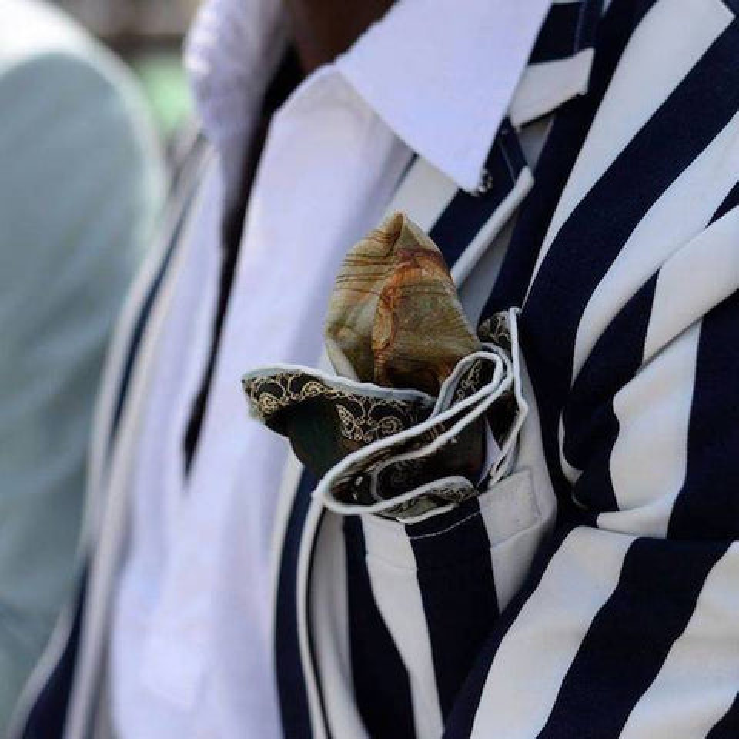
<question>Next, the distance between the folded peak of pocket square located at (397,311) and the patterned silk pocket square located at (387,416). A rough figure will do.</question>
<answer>38 millimetres</answer>
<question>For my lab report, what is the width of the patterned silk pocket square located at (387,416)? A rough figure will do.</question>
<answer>104 millimetres</answer>
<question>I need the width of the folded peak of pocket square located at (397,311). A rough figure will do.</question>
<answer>60 millimetres</answer>
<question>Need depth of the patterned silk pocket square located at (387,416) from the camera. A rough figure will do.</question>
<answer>727 millimetres</answer>
